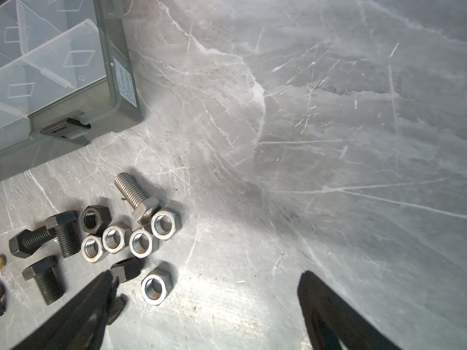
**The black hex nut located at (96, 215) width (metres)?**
0.027 metres

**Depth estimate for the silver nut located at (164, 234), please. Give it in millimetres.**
172 millimetres

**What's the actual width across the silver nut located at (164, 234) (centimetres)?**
2.6 centimetres

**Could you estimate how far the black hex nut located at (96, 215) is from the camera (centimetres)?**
19.9 centimetres

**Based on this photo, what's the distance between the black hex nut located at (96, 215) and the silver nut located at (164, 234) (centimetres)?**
8.0 centimetres

